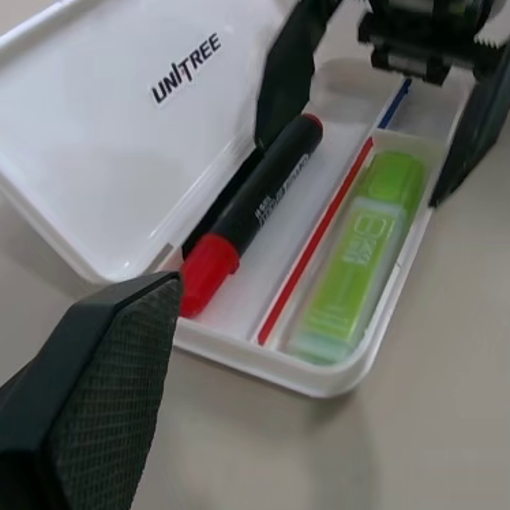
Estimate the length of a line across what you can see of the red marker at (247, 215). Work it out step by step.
True size ≈ 1.6 cm
Edges: (229, 202), (261, 225)
Size in the image = √((261 - 229)² + (225 - 202)²) = 39 px
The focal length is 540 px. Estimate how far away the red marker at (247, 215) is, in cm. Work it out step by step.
Distance from the camera = focal length · true size / size in the image = 540 · 1.6 / 39 = 22.2 cm
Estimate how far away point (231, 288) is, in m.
0.221
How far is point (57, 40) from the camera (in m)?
0.184
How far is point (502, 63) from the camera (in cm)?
20.9
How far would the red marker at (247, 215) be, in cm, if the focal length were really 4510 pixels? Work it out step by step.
Distance from the camera = focal length · true size / size in the image = 4510 · 1.6 / 39 = 185.0 cm
